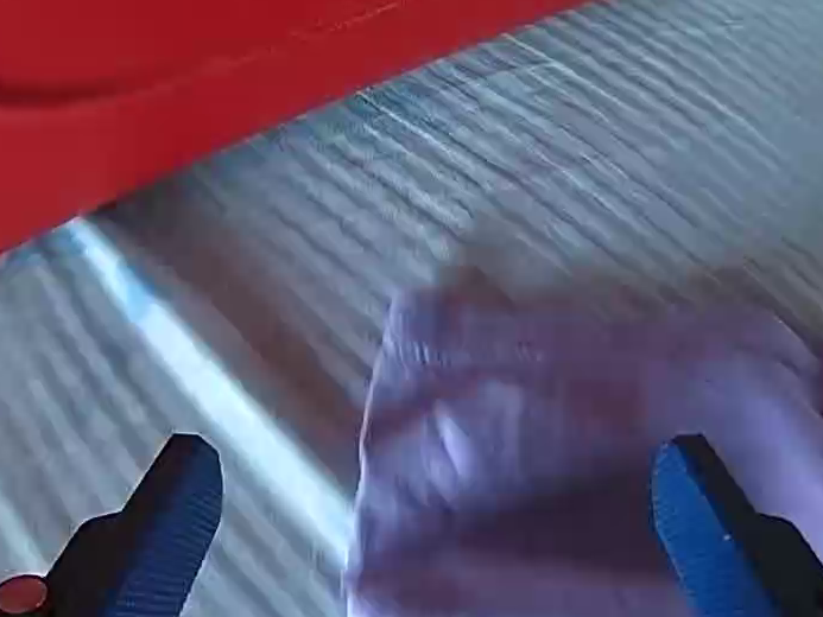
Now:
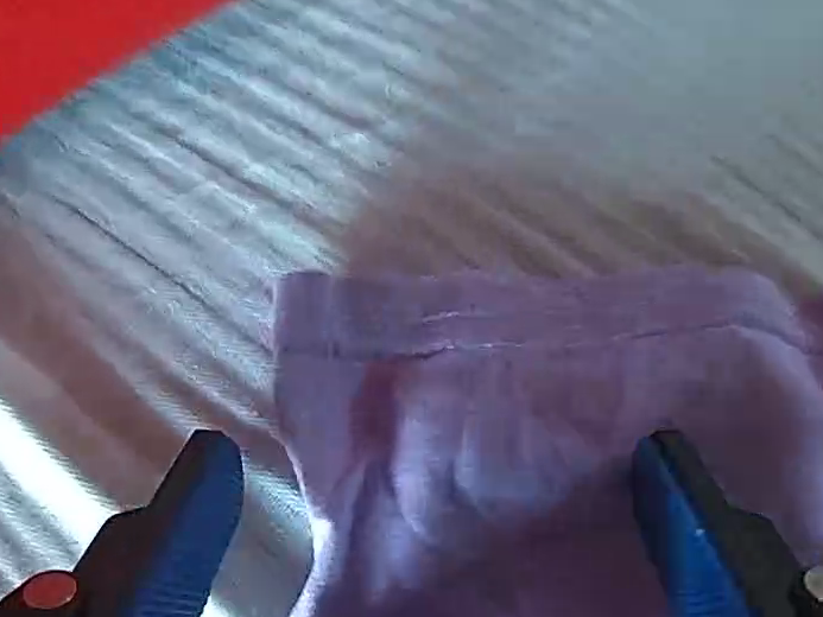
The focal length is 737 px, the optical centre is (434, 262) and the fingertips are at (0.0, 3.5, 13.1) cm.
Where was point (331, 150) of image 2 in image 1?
[485, 192]
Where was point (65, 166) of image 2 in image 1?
[272, 178]
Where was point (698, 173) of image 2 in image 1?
[758, 242]
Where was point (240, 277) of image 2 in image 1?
[408, 278]
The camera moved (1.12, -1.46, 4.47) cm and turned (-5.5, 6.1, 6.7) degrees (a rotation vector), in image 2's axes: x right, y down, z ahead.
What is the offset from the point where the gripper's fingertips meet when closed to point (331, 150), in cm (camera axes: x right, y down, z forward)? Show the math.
Same point in image 1: (485, 192)
Lens distortion: small
Corrected for the turn = (485, 192) rotated by (5.5, -6.1, -6.7) degrees = (394, 119)
Shift in x = 394 − 331 = 63 px
Pixels from centre = 394 − 434 = -40 px
Depth = (focal length × move right − pixels from centre × move ahead) / shift = (737 × 1.12 − (-40) × 4.47) / 63 = (825.44 − (-178.8)) / 63 = 1004.24 / 63 = 15.9 cm
Right of the camera = (x − centre x) × depth / focal length = (331 − 434) × 15.9 / 737 = -2.2 cm
Down from the camera = (y − centre y) × depth / focal length = (150 − 262) × 15.9 / 737 = -2.4 cm
From the fingertips = (right, down, depth) − fingertips = (-2.2, -2.4, 15.9) − (0.0, 3.5, 13.1) = (-2.2, -5.9, 2.8) cm
Would closing now pinch that exact spot? no
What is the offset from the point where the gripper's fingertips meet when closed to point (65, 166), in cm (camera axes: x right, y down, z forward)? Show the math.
Same point in image 1: (272, 178)
Lens distortion: too large to triangulate
Depth ≈ 14.8 cm
Right of the camera ≈ -8.2 cm
Down from the camera ≈ -2.1 cm
From the fingertips = (right, down, depth) − fingertips = (-8.2, -2.1, 14.8) − (0.0, 3.5, 13.1) = (-8.2, -5.6, 1.7) cm
Would closing now pinch that exact spot? no
